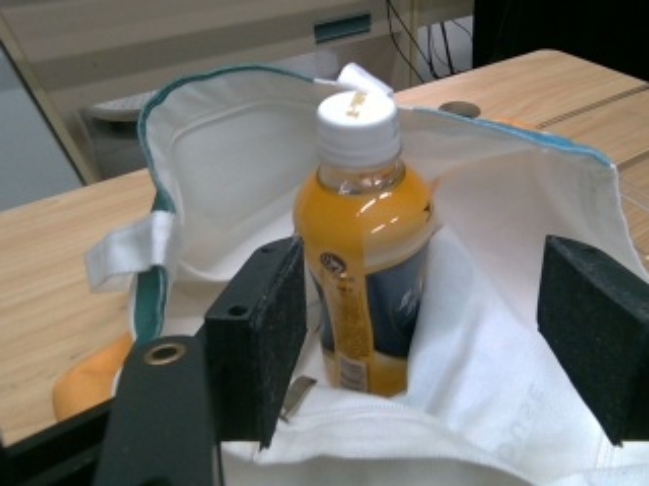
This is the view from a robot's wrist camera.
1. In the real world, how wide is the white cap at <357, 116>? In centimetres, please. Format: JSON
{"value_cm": 2.9}
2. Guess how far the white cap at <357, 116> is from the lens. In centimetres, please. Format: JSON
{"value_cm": 15.2}
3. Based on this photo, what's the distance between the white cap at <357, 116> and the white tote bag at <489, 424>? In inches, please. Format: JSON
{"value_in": 6.2}
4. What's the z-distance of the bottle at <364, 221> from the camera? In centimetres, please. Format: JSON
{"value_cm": 16.6}
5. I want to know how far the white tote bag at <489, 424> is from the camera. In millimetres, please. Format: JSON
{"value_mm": 213}
